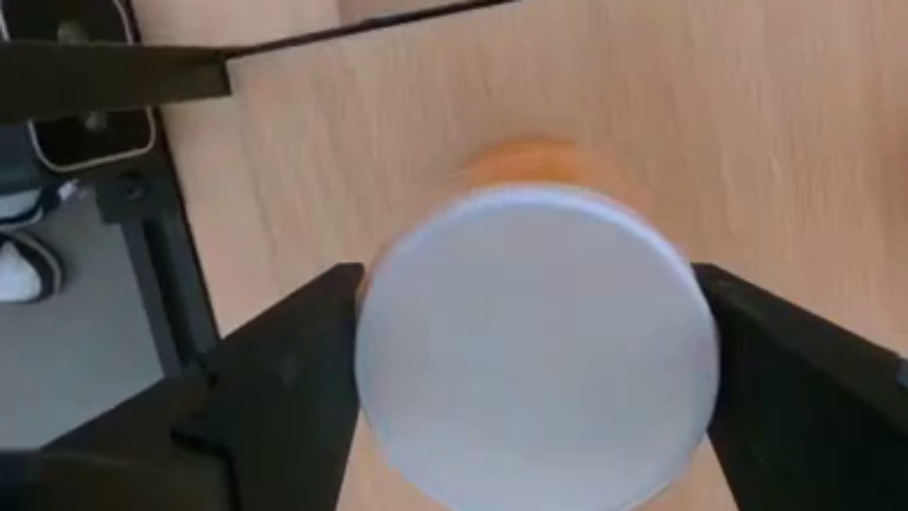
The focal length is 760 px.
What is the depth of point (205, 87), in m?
0.148
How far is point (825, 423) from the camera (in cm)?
7.1
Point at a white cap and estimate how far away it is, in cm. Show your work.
Position in the image: (535, 349)
Edge pixels: (413, 231), (659, 490)
Apparent size = √((659 - 413)² + (490 - 231)²) = 357 px
Real size ≈ 4.4 cm
Distance = focal length × real size / apparent size = 760 × 4.4 / 357 = 9.4 cm
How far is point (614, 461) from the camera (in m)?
0.092
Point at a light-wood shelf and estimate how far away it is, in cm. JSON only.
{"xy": [772, 66], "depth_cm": 14.4}
